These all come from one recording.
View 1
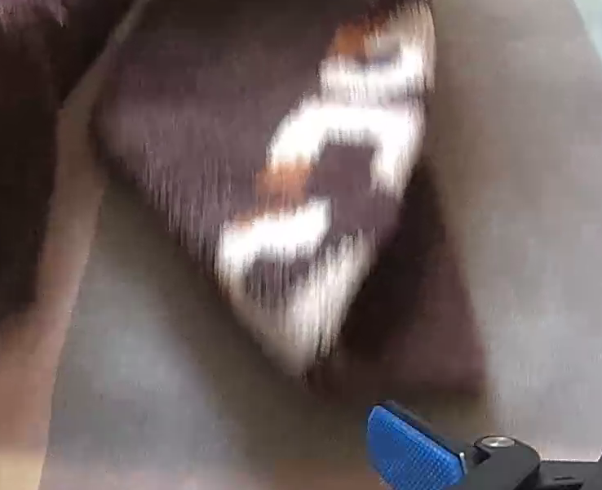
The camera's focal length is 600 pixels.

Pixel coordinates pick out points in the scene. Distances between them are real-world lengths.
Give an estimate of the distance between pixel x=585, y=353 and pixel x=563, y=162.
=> ~0.073 meters
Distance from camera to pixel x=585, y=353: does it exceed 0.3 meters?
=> No
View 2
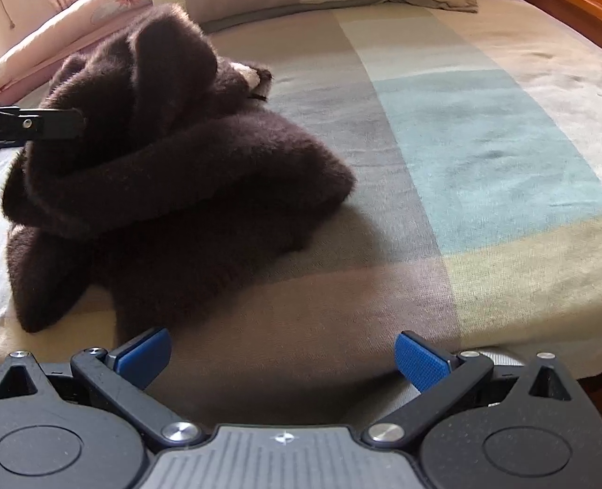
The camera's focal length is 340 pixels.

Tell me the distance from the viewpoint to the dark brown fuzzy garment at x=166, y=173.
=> ~0.186 meters
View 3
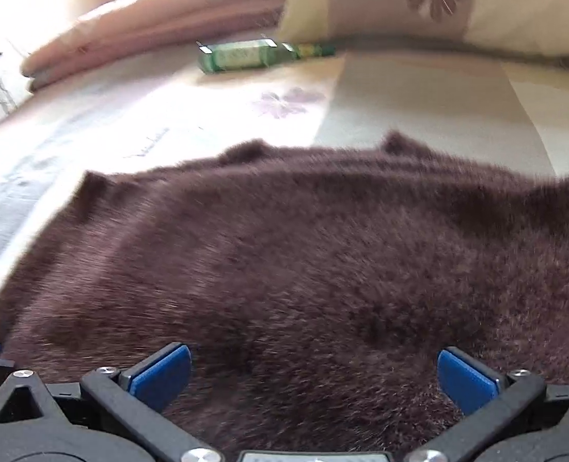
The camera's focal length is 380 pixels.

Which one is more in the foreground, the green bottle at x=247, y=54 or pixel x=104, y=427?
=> Pixel x=104, y=427
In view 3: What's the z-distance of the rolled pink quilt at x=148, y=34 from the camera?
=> ~0.930 meters
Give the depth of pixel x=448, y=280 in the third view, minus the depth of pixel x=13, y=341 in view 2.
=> -0.052 meters
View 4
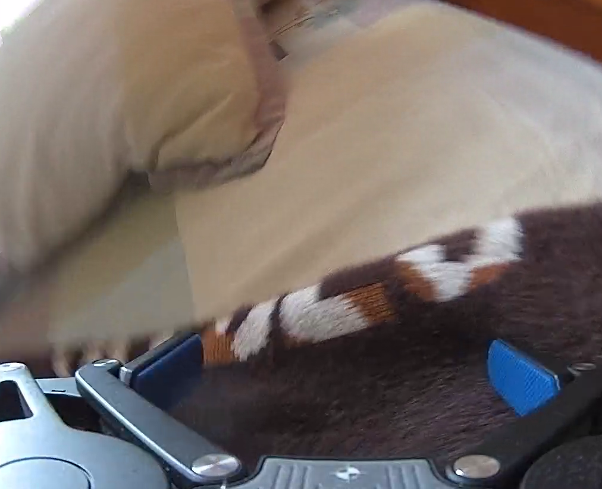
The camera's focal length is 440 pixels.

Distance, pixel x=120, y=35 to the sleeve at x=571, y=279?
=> ~0.375 meters
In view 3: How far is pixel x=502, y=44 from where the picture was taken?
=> ~0.485 meters
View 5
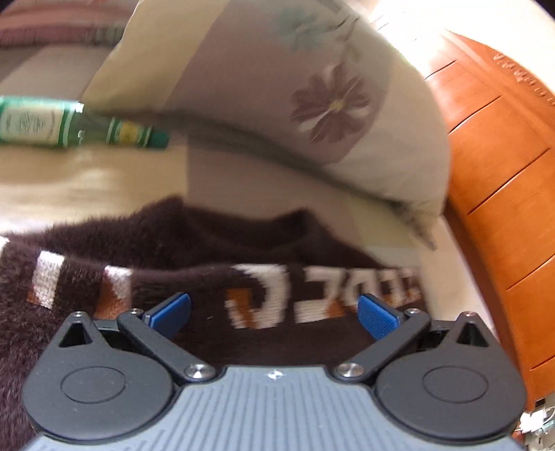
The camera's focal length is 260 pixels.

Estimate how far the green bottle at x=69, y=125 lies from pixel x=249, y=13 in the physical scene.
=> ~0.220 meters
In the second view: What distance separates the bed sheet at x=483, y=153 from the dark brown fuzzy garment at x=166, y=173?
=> ~0.241 meters
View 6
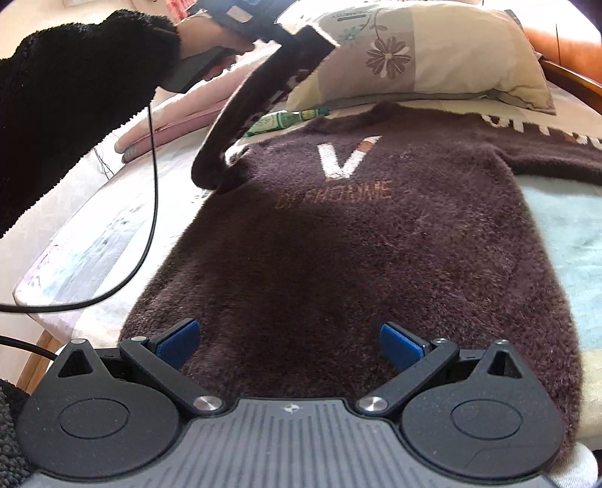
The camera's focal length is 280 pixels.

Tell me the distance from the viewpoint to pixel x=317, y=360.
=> ~0.190 meters
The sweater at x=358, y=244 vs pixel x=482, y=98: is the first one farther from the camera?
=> No
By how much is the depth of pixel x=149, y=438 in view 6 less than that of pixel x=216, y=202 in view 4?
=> 0.282 meters
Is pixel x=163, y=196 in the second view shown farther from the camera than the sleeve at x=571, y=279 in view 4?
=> Yes
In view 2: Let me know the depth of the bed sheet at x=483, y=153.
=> ~0.253 meters
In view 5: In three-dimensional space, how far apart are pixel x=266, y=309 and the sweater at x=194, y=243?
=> ~0.072 meters
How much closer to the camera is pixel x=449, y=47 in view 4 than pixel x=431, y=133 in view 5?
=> 0.055 meters
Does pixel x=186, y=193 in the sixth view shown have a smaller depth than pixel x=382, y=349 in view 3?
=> No
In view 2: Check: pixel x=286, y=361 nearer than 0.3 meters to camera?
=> Yes
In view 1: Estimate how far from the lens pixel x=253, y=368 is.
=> ~0.183 meters
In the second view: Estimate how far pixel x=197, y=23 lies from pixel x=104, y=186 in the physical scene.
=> ~0.591 meters
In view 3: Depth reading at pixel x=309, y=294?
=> ~0.191 meters
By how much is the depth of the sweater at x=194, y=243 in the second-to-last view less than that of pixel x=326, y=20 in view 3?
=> 0.403 meters
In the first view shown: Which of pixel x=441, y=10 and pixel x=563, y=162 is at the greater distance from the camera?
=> Pixel x=441, y=10
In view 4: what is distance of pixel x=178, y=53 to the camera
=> ~0.335 meters
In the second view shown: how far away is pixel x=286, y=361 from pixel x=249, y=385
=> ~0.027 meters
